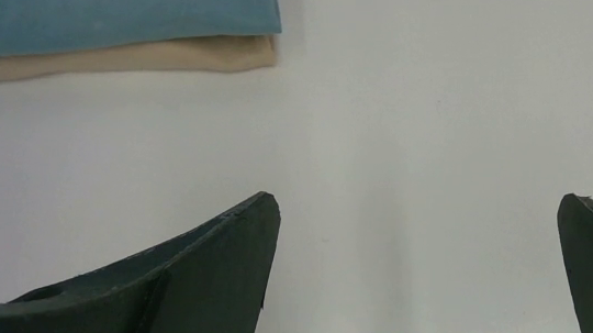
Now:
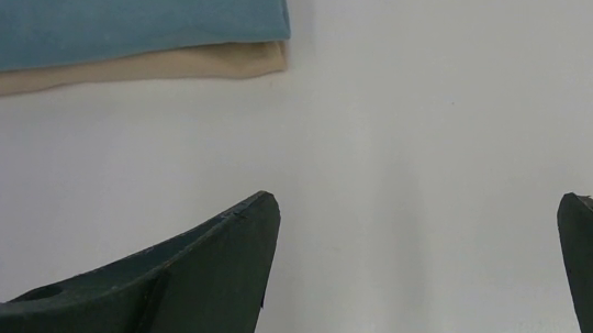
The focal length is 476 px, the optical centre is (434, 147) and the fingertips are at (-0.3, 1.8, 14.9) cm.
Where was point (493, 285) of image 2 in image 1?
[477, 283]
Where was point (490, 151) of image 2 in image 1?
[479, 152]
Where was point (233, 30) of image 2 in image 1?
[224, 23]
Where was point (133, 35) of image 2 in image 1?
[124, 25]
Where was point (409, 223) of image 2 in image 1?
[395, 222]
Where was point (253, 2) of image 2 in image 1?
out of view
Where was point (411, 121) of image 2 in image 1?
[399, 119]
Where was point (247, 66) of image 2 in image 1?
[237, 60]
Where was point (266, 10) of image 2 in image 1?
[257, 4]
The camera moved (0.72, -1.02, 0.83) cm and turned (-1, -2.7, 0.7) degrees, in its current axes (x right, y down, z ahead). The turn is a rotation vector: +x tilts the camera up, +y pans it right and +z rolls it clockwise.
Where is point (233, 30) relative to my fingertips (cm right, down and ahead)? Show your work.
Same point in image 1: (224, 23)
Lens distortion: small
With the camera's turn undone = (224, 23) rotated by (1, 2.7, -0.7) degrees = (248, 19)
Disparity in x = 248 - 233 = 15 px
Pixels from centre = 248 - 434 = -186 px
Depth = (focal length * move right - pixels from centre * move ahead) / disparity = (476 * 0.72 - (-186) * 0.83) / 15 = (342.72 - (-154.38)) / 15 = 497.1 / 15 = 33.1 cm
Right of the camera = (x - centre x) * depth / focal length = (233 - 434) * 33.1 / 476 = -14.0 cm
Down from the camera = (y - centre y) * depth / focal length = (30 - 147) * 33.1 / 476 = -8.1 cm
Offset = (right, down, depth) - fingertips = (-14.0, -8.1, 33.1) - (-0.3, 1.8, 14.9) = (-13.7, -9.9, 18.2) cm
Would closing now pinch that exact spot? no
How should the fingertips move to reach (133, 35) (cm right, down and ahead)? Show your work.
Same point in image 1: (124, 25)
Lens distortion: small
With the camera's turn undone = (124, 25) rotated by (1, 2.7, -0.7) degrees = (152, 23)
Disparity in x = 152 - 133 = 19 px
Pixels from centre = 152 - 434 = -282 px
Depth = (focal length * move right - pixels from centre * move ahead) / disparity = (476 * 0.72 - (-282) * 0.83) / 19 = (342.72 - (-234.06)) / 19 = 576.78 / 19 = 30.4 cm
Right of the camera: about -19.5 cm
Down from the camera: about -7.2 cm
Offset = (right, down, depth) - fingertips = (-19.5, -7.2, 30.4) - (-0.3, 1.8, 14.9) = (-19.2, -9.0, 15.5) cm
Would closing now pinch that exact spot? no
